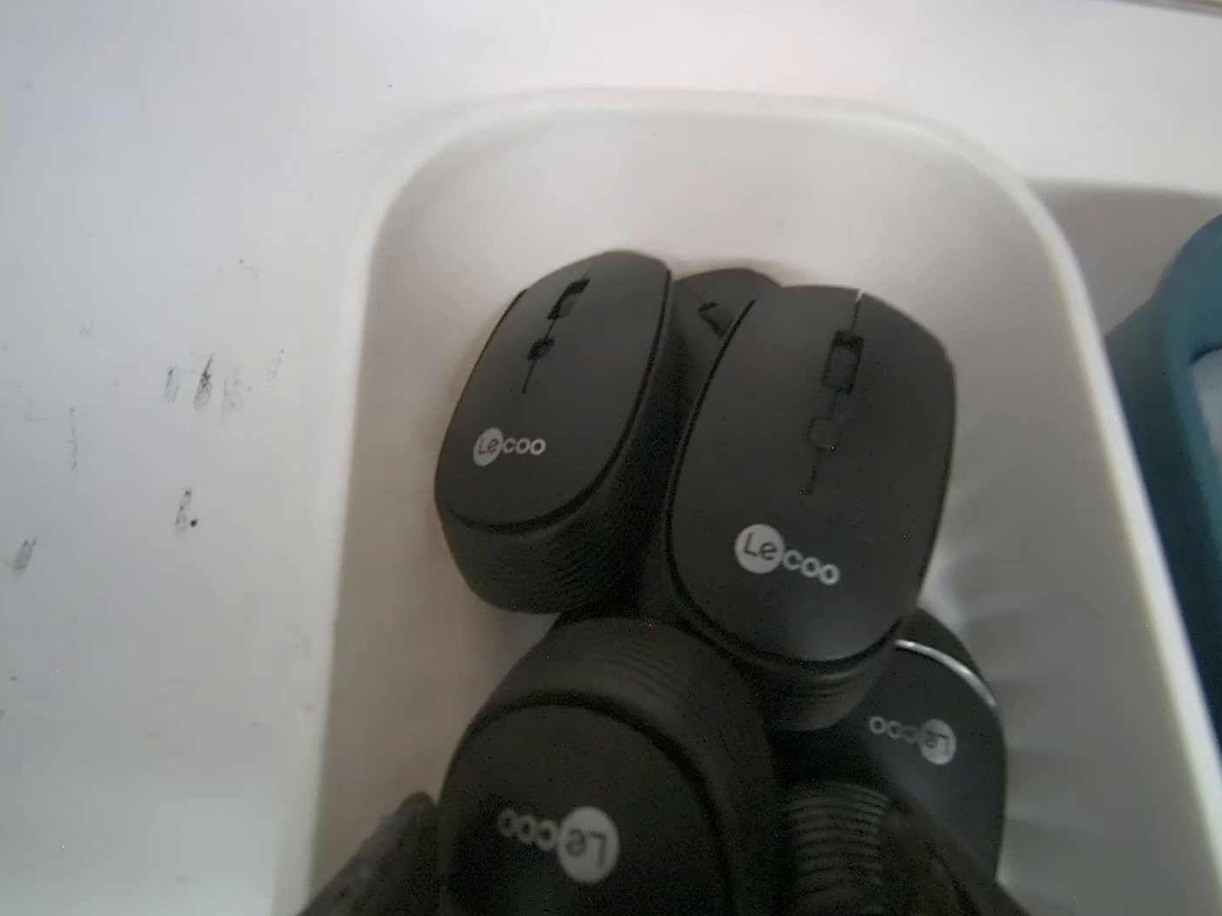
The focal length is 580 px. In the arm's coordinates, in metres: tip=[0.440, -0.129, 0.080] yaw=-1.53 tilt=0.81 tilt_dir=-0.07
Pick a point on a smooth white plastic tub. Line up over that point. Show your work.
Smooth white plastic tub: pixel (640, 195)
Spot straight below the gripper: (656, 818)
Error right in the picture ≈ -0.001 m
Error up in the picture ≈ 0.139 m
Picture right, in the arm's axes = (cos(yaw), sin(yaw)) = (cos(-1.53), sin(-1.53)) = (0.041, -0.999)
Picture up, in the arm's axes = (-sin(yaw), cos(yaw)) = (0.999, 0.041)
Move = error right * picture right + error up * picture up = -0.001 * (0.041, -0.999) + 0.139 * (0.999, 0.041) = (0.139, 0.007) m
Target = tip + move = (0.440, -0.129) + (0.139, 0.007) = (0.579, -0.122) m
Length of the move = sqrt(0.139^2 + 0.007^2) = 0.139 m
Lined up before moving (within 0.02 m)? 0.139 >= 0.02, so no
